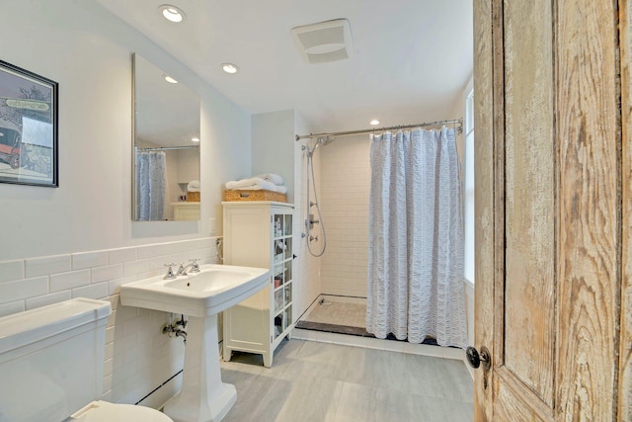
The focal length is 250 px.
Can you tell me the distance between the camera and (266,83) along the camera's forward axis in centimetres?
208

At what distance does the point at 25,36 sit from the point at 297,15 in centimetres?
121

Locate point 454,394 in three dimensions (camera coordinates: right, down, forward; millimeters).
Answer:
(959, 1269, 1752)

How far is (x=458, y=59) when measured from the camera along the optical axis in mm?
1777

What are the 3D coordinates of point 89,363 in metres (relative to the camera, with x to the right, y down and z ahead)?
(-0.92, 0.62, 1.03)

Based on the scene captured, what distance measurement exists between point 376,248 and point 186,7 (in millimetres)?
2213

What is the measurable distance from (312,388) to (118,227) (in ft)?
5.35

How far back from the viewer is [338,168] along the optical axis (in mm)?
3510

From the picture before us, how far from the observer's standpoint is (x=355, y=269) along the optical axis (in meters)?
3.43

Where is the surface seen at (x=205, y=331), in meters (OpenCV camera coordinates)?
(-0.66, 0.72, 1.51)

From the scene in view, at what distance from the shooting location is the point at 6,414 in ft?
2.60

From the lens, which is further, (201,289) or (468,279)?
(468,279)

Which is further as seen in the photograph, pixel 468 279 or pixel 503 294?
pixel 468 279

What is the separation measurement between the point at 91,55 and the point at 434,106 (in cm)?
267

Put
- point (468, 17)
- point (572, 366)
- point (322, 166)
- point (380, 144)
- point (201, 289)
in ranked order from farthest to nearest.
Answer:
point (322, 166) → point (380, 144) → point (201, 289) → point (468, 17) → point (572, 366)

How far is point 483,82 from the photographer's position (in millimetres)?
681

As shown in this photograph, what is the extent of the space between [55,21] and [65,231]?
3.16 ft

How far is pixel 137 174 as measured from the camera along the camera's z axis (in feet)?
4.94

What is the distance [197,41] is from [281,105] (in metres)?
0.98

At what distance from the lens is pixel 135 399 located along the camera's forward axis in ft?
4.87

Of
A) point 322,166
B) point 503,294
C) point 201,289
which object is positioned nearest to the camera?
point 503,294

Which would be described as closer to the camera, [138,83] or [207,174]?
[138,83]

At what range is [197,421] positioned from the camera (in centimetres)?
143
